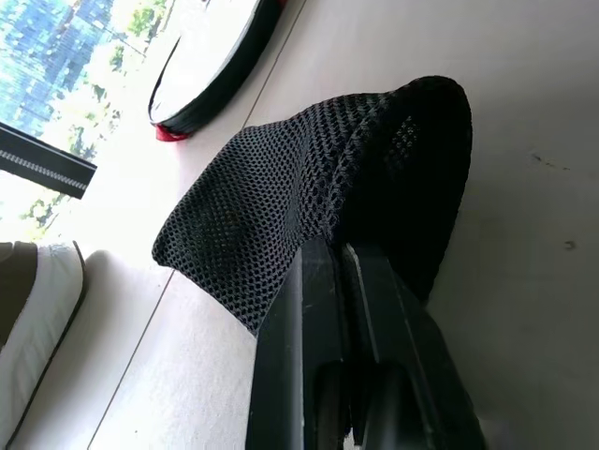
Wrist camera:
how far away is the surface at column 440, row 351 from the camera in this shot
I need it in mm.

63 mm

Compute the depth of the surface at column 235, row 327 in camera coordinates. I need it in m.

0.157 m

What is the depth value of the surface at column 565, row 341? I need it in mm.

77 mm

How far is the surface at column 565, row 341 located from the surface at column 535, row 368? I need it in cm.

0.8 cm

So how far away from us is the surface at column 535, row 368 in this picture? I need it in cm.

7.9 cm

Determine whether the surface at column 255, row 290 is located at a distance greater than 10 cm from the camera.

yes

